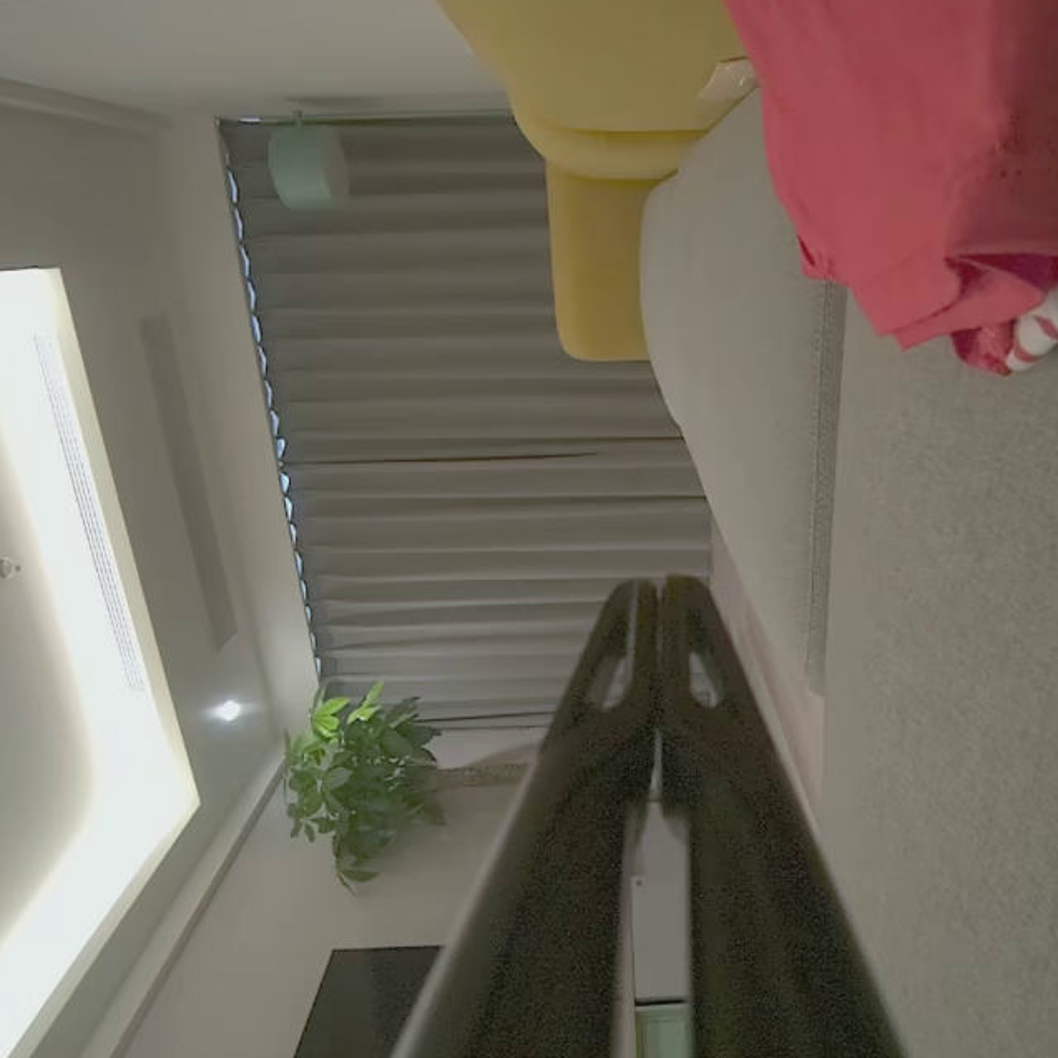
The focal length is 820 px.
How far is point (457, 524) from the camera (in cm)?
407.6
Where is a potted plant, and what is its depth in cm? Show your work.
Pixel: (357, 758)
Edge pixels: (286, 793), (433, 781)
Size in the image = √((433 - 286)² + (793 - 781)²) = 147 px
Physical size ≈ 62.1 cm
Depth = focal length × physical size / size in the image = 820 × 62.1 / 147 = 346.4 cm
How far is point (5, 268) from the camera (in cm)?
252.8
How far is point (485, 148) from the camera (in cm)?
351.8
